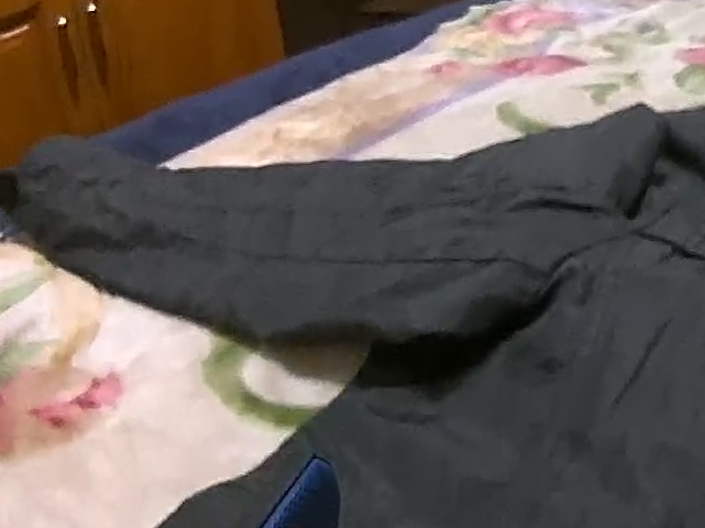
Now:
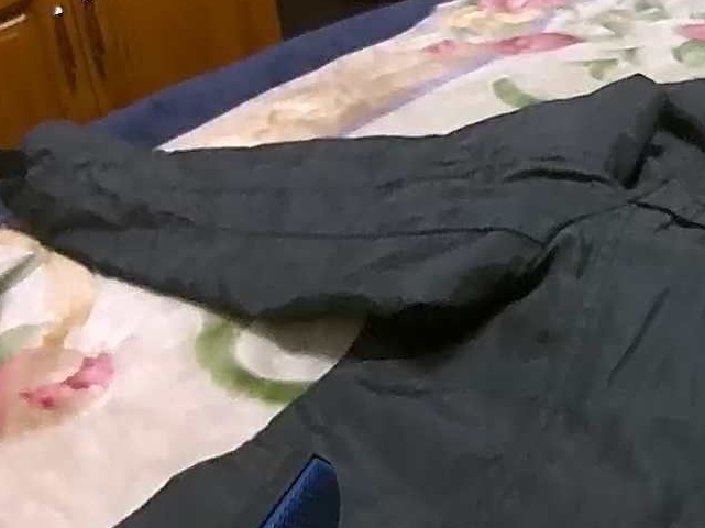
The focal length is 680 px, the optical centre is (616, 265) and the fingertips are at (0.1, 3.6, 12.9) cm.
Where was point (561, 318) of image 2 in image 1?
[565, 346]
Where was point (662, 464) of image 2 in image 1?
[663, 489]
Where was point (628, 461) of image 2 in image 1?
[630, 486]
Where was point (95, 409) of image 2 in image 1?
[104, 429]
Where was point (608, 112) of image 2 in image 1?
[610, 142]
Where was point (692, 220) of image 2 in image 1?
[693, 251]
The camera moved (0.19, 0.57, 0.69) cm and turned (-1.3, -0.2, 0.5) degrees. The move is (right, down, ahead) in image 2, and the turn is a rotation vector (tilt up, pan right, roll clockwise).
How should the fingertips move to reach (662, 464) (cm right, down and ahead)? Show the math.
Match in image 1: (663, 489)
Lens distortion: too large to triangulate
Depth by eye ≈ 18.9 cm
Right of the camera ≈ 1.3 cm
Down from the camera ≈ 5.7 cm
Offset = (right, down, depth) − fingertips = (1.3, 5.7, 18.9) − (0.1, 3.6, 12.9) = (1.2, 2.1, 6.0) cm
Between the fingers? no
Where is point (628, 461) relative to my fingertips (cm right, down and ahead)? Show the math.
Match in image 1: (630, 486)
Lens distortion: too large to triangulate
Depth by eye ≈ 19.2 cm
Right of the camera ≈ 0.3 cm
Down from the camera ≈ 5.7 cm
Offset = (right, down, depth) − fingertips = (0.3, 5.7, 19.2) − (0.1, 3.6, 12.9) = (0.2, 2.1, 6.3) cm
Between the fingers? no
